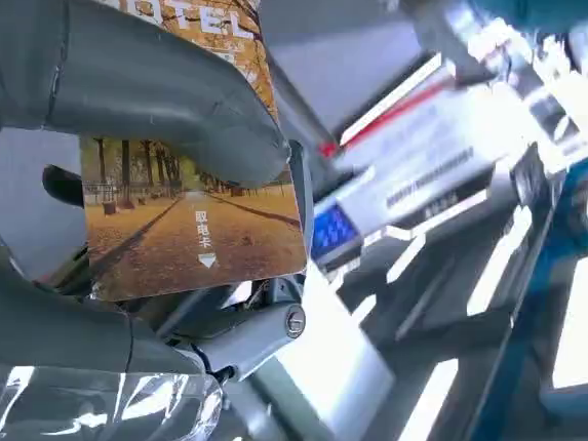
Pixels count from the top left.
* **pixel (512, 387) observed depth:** 2.67 m
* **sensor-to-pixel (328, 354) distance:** 3.61 m
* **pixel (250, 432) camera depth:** 3.65 m
